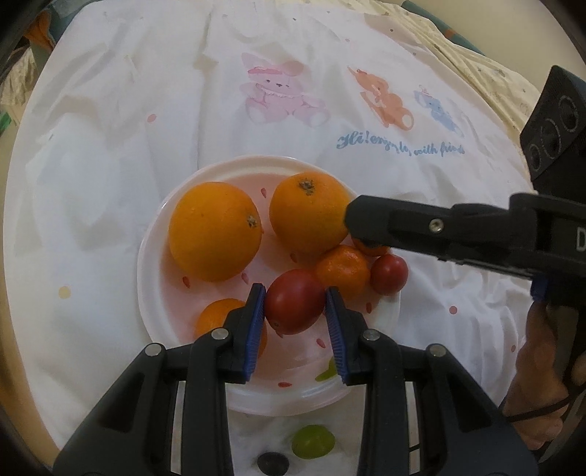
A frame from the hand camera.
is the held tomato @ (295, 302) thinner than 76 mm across yes
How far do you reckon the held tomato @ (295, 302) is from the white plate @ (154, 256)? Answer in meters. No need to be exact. That's roughly 0.10 m.
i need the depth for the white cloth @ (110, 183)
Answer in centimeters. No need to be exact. 14 cm.
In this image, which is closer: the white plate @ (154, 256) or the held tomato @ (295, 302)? The held tomato is closest.
